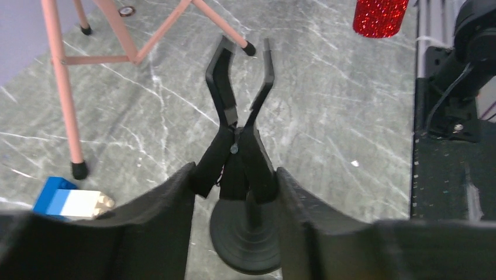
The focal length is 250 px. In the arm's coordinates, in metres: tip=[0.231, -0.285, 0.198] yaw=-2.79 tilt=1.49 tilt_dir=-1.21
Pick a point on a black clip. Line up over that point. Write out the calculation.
Black clip: pixel (236, 153)
Spot straight below the gripper: (237, 171)
Gap right in the picture ~ 0.002 m
Gap up in the picture ~ -0.002 m
Picture right, in the arm's axes = (cos(yaw), sin(yaw)) = (cos(-2.79), sin(-2.79)) = (-0.939, -0.344)
Picture up, in the arm's axes = (-sin(yaw), cos(yaw)) = (0.344, -0.939)
Move = gap right * picture right + gap up * picture up = 0.002 * (-0.939, -0.344) + (-0.002) * (0.344, -0.939) = (-0.003, 0.001) m
Target = tip + move = (0.231, -0.285) + (-0.003, 0.001) = (0.228, -0.284) m
Distance to move = sqrt((-0.003)**2 + 0.001**2) = 0.003 m
Lined up to begin with (within 0.02 m)? 0.003 < 0.02, so yes
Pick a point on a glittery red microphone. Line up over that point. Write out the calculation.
Glittery red microphone: pixel (379, 14)
Spot straight below the gripper: (237, 171)
Gap right in the picture ~ 0.114 m
Gap up in the picture ~ 0.134 m
Picture right, in the arm's axes = (cos(yaw), sin(yaw)) = (cos(-2.79), sin(-2.79)) = (-0.939, -0.344)
Picture up, in the arm's axes = (-sin(yaw), cos(yaw)) = (0.344, -0.939)
Move = gap right * picture right + gap up * picture up = 0.114 * (-0.939, -0.344) + 0.134 * (0.344, -0.939) = (-0.061, -0.165) m
Target = tip + move = (0.231, -0.285) + (-0.061, -0.165) = (0.170, -0.450) m
Distance to move = sqrt((-0.061)**2 + (-0.165)**2) = 0.176 m
Lined up to begin with (within 0.02 m)? 0.176 >= 0.02, so no
